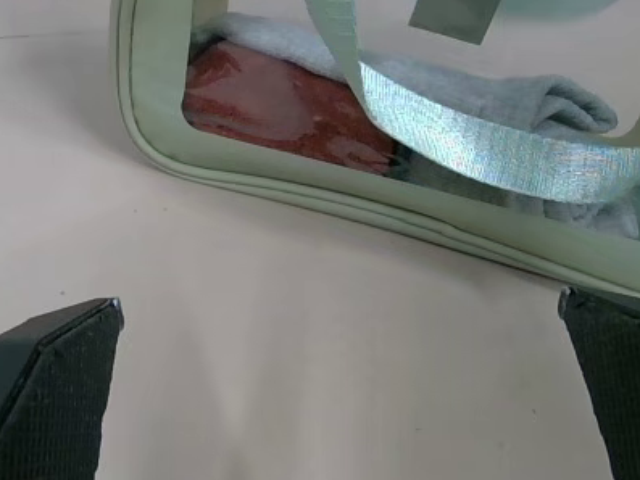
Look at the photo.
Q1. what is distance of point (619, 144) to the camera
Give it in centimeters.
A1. About 23.2 centimeters from the camera.

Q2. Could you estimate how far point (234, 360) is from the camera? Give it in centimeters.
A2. 19.0 centimeters, roughly.

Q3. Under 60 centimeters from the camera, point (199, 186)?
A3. Yes

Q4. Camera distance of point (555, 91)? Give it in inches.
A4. Somewhere near 10.4 inches.

